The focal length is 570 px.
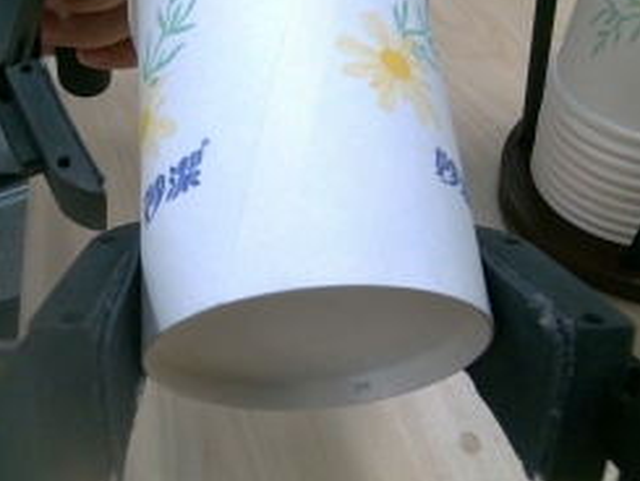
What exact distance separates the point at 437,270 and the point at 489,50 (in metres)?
0.263

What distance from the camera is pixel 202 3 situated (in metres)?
0.075

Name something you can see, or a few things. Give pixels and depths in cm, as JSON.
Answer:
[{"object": "cup", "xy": [301, 152], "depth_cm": 6.5}]

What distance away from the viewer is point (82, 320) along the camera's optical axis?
61 millimetres

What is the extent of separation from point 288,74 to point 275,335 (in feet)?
0.105

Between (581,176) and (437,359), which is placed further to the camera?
(581,176)

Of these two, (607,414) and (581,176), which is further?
(581,176)

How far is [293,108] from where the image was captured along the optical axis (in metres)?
0.067

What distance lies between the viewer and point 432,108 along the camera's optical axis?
0.251 feet

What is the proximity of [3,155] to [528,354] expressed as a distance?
154.6 cm

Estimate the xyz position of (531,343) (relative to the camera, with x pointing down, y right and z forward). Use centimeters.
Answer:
(1.3, 2.6, 7.5)

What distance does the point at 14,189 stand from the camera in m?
1.274

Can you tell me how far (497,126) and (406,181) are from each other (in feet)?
0.697

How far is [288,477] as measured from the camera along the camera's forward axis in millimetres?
178

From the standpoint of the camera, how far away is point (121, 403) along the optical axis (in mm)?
69

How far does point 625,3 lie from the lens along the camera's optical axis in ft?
0.505

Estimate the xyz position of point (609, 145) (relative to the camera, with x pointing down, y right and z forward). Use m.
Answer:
(-0.028, 0.085, 0.179)

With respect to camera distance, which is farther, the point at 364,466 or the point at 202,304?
the point at 364,466
